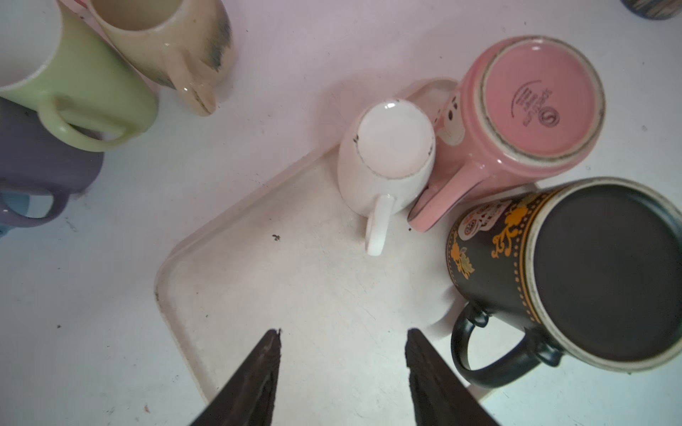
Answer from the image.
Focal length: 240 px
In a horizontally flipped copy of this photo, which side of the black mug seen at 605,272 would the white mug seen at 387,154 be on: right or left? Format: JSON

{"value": "right"}

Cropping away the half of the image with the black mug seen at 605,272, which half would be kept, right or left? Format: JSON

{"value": "left"}

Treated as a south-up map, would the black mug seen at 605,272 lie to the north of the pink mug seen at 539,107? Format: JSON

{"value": "yes"}

